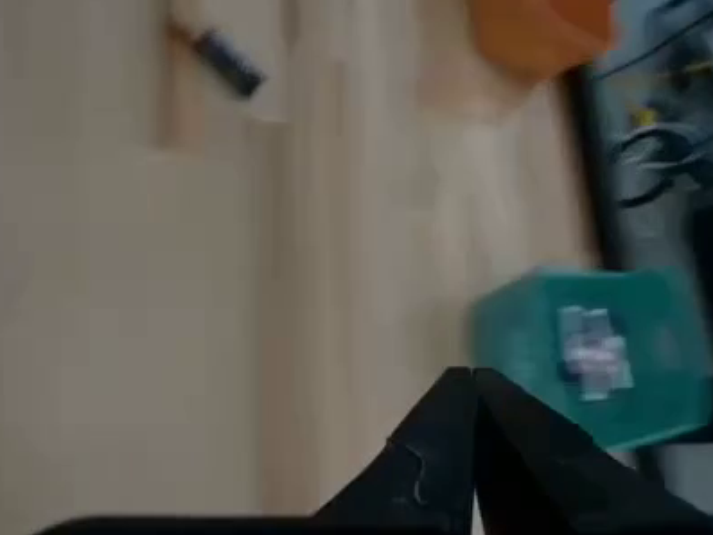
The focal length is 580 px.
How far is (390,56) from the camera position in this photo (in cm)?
36.0

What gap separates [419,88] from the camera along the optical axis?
0.366 meters

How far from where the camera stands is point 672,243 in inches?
84.70

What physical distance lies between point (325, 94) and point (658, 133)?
2237 millimetres

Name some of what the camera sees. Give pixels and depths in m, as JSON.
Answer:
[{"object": "orange bin", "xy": [539, 8], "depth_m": 0.364}, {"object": "dark battery", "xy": [221, 58], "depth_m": 0.285}]

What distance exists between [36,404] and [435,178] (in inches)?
9.28

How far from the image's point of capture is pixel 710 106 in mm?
2676

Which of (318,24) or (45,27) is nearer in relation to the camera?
(45,27)

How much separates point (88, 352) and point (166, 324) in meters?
0.030

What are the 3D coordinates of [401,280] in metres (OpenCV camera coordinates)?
(0.025, 0.008, 0.317)

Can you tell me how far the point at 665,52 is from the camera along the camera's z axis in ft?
8.538

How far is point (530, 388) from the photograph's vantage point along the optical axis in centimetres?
28.4

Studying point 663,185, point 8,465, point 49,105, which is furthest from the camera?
point 663,185

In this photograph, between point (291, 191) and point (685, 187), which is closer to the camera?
point (291, 191)

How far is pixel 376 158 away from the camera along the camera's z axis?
1.084 feet

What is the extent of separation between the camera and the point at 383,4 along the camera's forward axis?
0.369 metres

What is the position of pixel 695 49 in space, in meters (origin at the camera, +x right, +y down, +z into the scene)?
(1.601, -1.030, 2.638)

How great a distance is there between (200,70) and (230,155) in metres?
0.043
